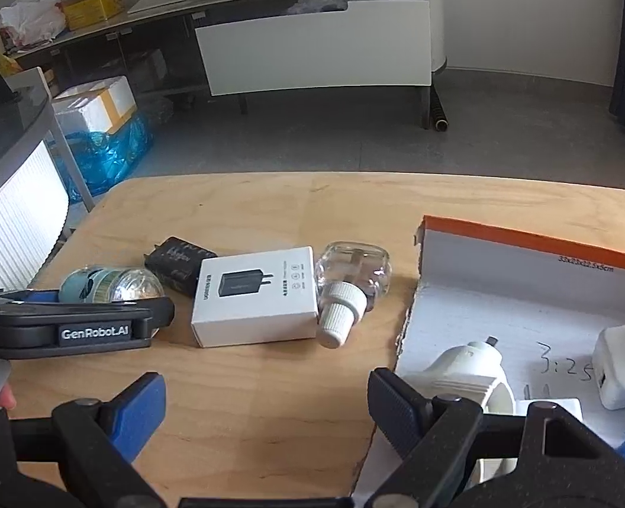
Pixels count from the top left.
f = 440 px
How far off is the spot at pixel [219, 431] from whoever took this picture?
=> Roughly 22.0 centimetres
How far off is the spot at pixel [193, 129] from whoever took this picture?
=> Roughly 139.3 centimetres
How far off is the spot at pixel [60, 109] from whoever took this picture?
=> Roughly 105.9 centimetres
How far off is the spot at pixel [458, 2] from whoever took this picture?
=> Roughly 124.3 centimetres
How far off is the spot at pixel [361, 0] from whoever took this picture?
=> Roughly 94.6 centimetres
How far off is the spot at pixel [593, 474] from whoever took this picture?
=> Roughly 5.7 centimetres
